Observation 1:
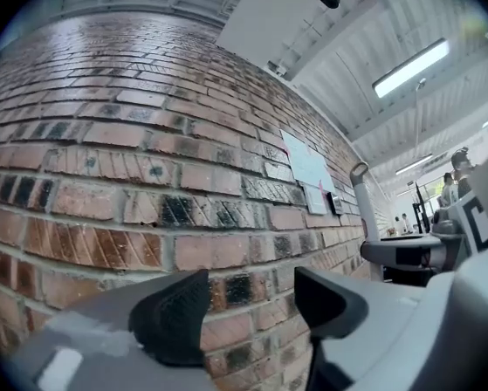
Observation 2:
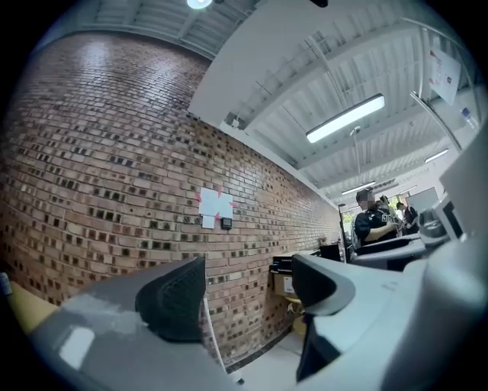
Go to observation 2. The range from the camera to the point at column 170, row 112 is 833 millimetres.
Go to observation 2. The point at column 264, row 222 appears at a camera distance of 1207 millimetres.
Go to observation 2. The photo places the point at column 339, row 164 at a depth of 2376 millimetres.
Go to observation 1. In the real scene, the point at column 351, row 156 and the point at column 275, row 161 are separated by 1395 millimetres, point to point.
